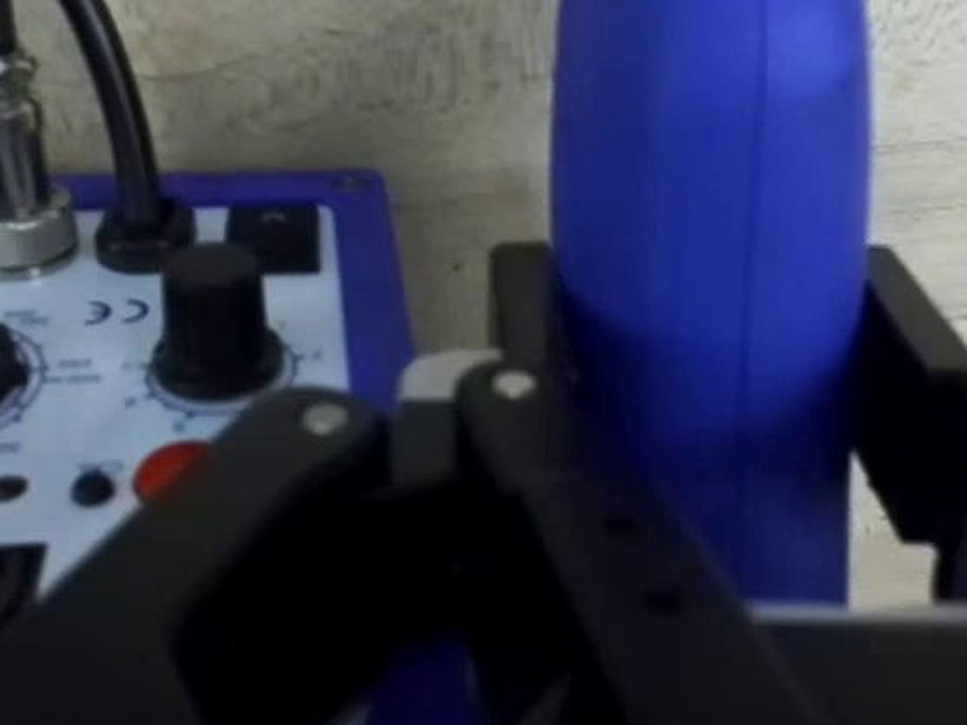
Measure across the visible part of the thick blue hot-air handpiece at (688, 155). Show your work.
True size ≈ 3.4 cm
Edges: (553, 152), (866, 161)
Apparent size = √((866 − 553)² + (161 − 152)²) = 313 px
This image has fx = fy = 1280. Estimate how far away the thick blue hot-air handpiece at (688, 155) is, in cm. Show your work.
Distance from the camera = focal length × true size / apparent size = 1280 × 3.4 / 313 = 13.9 cm
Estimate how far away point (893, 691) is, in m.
0.089
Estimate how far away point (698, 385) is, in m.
0.140
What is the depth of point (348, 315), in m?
0.183
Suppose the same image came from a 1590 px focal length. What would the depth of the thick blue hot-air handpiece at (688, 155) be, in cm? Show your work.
Distance from the camera = focal length × true size / apparent size = 1590 × 3.4 / 313 = 17.3 cm
